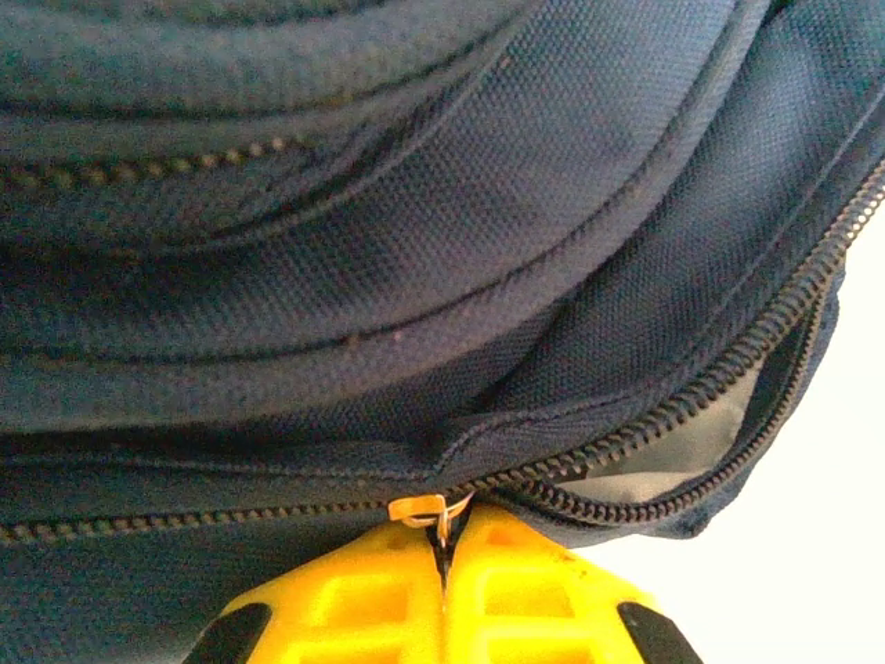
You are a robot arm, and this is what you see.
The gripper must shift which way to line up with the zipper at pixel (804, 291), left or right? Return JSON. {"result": "right"}
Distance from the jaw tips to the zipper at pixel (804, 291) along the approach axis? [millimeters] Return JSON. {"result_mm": 6}
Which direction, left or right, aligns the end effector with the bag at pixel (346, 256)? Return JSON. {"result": "left"}
